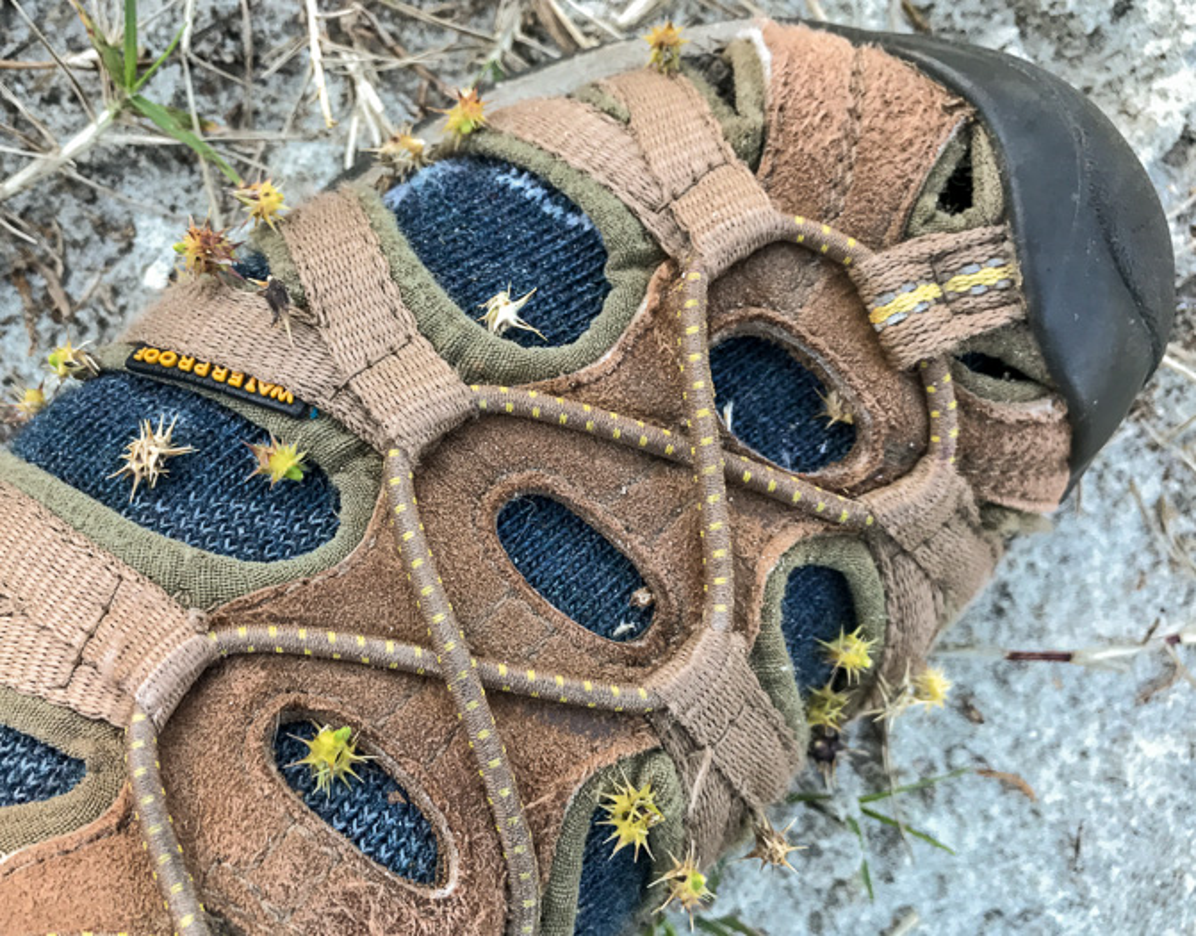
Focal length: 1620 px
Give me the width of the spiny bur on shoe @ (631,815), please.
0.9 cm

